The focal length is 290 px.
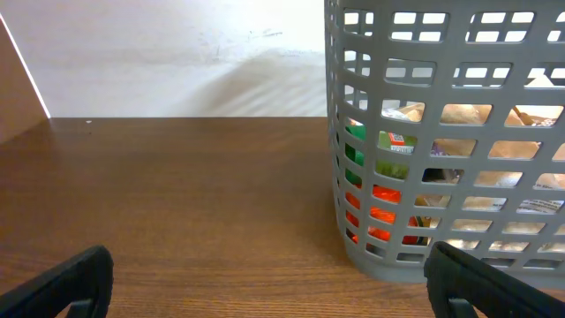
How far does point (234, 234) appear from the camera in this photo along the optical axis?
0.336 m

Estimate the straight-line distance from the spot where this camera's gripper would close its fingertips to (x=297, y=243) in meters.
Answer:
0.237

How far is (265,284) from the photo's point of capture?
0.920ft

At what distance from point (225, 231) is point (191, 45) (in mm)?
391

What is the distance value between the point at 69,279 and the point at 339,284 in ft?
0.826

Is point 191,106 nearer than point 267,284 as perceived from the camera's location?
No

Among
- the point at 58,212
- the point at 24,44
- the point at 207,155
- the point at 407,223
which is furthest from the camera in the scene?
the point at 24,44

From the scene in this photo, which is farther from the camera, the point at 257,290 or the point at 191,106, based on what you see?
the point at 191,106

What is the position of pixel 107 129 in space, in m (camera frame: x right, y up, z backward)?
(-0.364, 0.062, -0.586)

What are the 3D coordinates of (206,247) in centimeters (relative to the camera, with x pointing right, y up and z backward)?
(-8.7, -9.9, -32.1)

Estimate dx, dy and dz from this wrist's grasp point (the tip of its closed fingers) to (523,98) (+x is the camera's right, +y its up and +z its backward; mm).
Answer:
(127, 66, -54)

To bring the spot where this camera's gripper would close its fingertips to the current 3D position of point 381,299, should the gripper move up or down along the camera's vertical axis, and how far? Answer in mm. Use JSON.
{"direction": "down", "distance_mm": 97}

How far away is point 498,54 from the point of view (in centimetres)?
14.0

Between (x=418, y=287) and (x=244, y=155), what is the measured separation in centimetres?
41.6

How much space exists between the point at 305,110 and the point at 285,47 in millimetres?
138

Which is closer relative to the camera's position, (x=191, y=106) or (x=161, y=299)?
(x=161, y=299)

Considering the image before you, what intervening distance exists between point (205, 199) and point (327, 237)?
0.174m

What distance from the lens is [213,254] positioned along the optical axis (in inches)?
12.28

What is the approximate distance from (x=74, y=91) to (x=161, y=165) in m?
0.334

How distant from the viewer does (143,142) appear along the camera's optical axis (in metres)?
0.534

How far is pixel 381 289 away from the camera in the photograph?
0.897 ft

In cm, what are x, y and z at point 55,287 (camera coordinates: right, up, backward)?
(-5.4, -3.0, -6.7)

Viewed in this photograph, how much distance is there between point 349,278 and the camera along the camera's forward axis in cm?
28.4

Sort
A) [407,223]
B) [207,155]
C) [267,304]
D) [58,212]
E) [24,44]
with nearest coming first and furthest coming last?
[407,223] → [267,304] → [58,212] → [207,155] → [24,44]

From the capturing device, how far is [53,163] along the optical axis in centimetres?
47.7

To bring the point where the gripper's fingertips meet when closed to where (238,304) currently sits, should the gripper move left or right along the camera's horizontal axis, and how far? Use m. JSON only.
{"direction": "left", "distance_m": 0.041}

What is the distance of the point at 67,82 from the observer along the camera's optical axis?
0.606 metres
